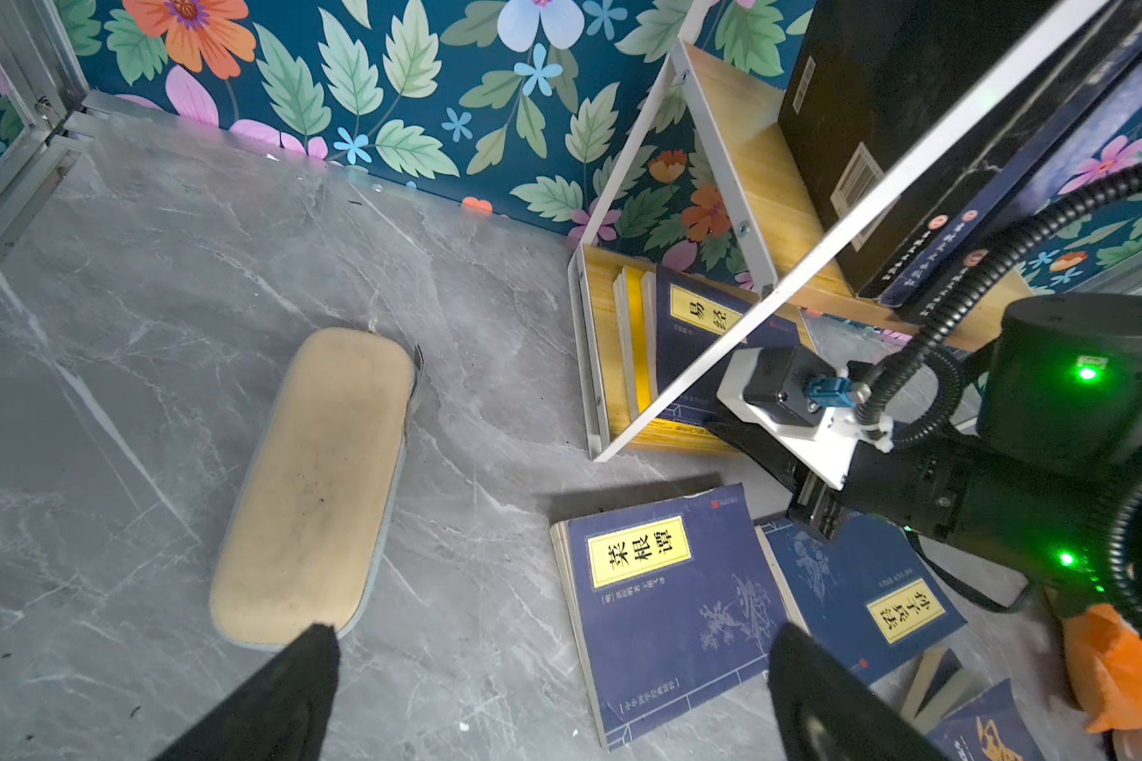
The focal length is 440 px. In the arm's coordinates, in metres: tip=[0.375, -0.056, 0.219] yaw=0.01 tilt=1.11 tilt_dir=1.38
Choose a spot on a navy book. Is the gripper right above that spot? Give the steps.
Navy book: at (675, 608)
Spot straight below the gripper: (418, 699)
Error right in the image ≈ 0.173 m
Error up in the image ≈ 0.052 m
Image right, in the arm's axes = (cos(yaw), sin(yaw)) = (cos(0.01), sin(0.01)) = (1.000, 0.010)
Image up, in the arm's axes = (-sin(yaw), cos(yaw)) = (-0.010, 1.000)
Move = error right × image right + error up × image up = 0.173 × (1.000, 0.010) + 0.052 × (-0.010, 1.000) = (0.172, 0.054) m
New position = tip + move = (0.375, -0.056) + (0.172, 0.054) = (0.547, -0.002) m
Distance to move = √(0.172² + 0.054²) = 0.180 m
Lined up (within 0.02 m)? 0.180 ≥ 0.02, so no
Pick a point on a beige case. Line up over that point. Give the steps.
Beige case: at (304, 542)
Spot straight below the gripper: (418, 699)
Error right in the image ≈ -0.073 m
Error up in the image ≈ 0.061 m
Image right, in the arm's axes = (cos(yaw), sin(yaw)) = (cos(0.01), sin(0.01)) = (1.000, 0.010)
Image up, in the arm's axes = (-sin(yaw), cos(yaw)) = (-0.010, 1.000)
Move = error right × image right + error up × image up = -0.073 × (1.000, 0.010) + 0.061 × (-0.010, 1.000) = (-0.074, 0.060) m
New position = tip + move = (0.375, -0.056) + (-0.074, 0.060) = (0.301, 0.004) m
Distance to move = √((-0.074)² + 0.060²) = 0.095 m
Lined up to begin with (within 0.02 m)? 0.095 ≥ 0.02, so no
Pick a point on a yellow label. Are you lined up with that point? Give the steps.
Yellow label: at (636, 550)
Spot straight below the gripper: (418, 699)
Error right in the image ≈ 0.138 m
Error up in the image ≈ 0.086 m
Image right, in the arm's axes = (cos(yaw), sin(yaw)) = (cos(0.01), sin(0.01)) = (1.000, 0.010)
Image up, in the arm's axes = (-sin(yaw), cos(yaw)) = (-0.010, 1.000)
Move = error right × image right + error up × image up = 0.138 × (1.000, 0.010) + 0.086 × (-0.010, 1.000) = (0.137, 0.087) m
New position = tip + move = (0.375, -0.056) + (0.137, 0.087) = (0.512, 0.031) m
Distance to move = √(0.137² + 0.087²) = 0.162 m
Lined up (within 0.02 m)? 0.162 ≥ 0.02, so no
